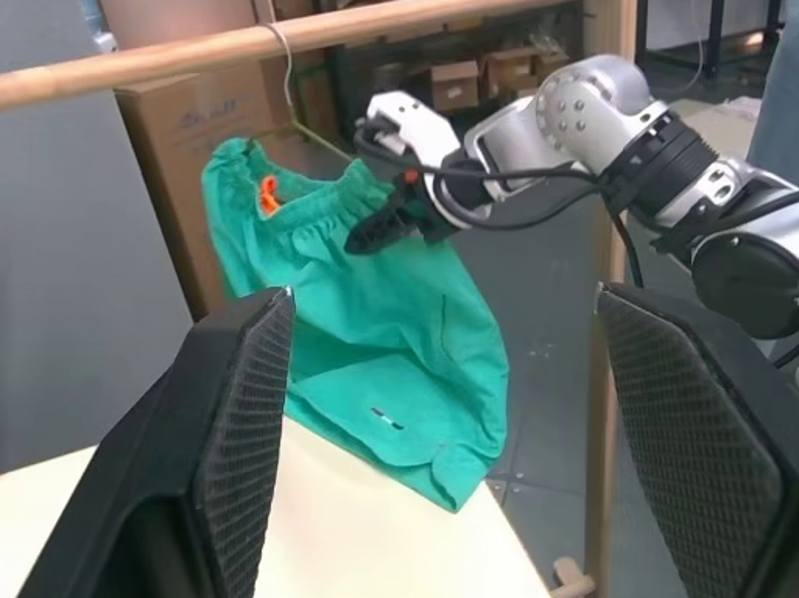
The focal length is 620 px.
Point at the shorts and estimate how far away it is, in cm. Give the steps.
Pixel: (368, 326)
Edges: (299, 173), (459, 511)
Span in pixels = sqrt((459 - 299)^2 + (511 - 173)^2) = 374 px
True span ≈ 29.1 cm
Distance = focal length * true span / span in pixels = 620 * 29.1 / 374 = 48.2 cm
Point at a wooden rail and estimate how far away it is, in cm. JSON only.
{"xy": [257, 39], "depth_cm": 39.6}
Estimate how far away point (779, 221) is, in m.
0.336
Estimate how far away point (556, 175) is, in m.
0.386
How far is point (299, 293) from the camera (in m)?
0.501
